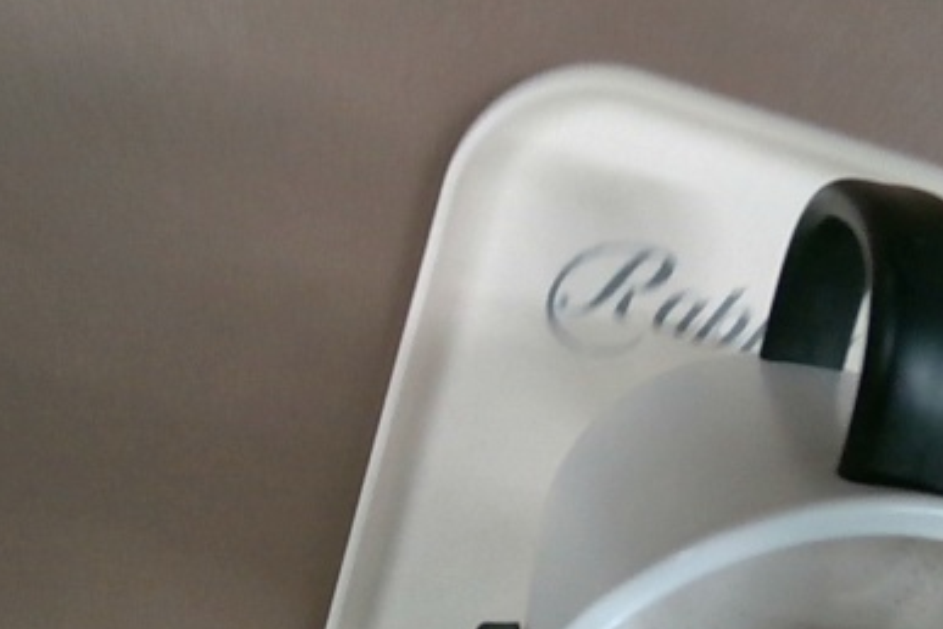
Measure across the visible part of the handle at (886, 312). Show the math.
Real size: about 3.9 cm
Endpoints: (849, 481), (914, 189)
Size in pixels = sqrt((914 - 849)^2 + (481 - 189)^2) = 299 px
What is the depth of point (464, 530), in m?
0.23
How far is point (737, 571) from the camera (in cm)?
18.7
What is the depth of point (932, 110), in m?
0.21
